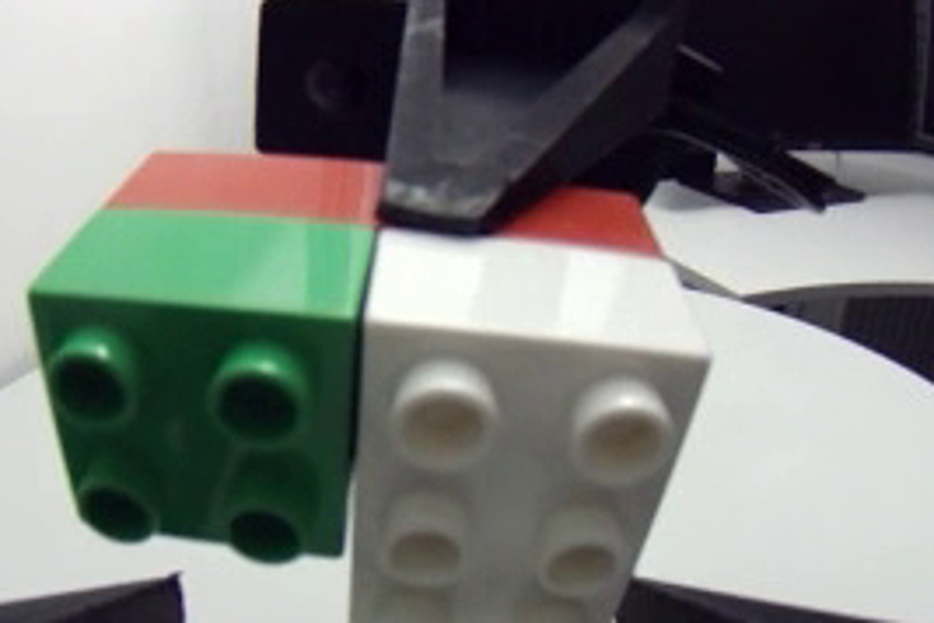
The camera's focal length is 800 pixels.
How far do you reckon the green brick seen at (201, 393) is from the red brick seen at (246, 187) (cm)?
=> 2.8 centimeters
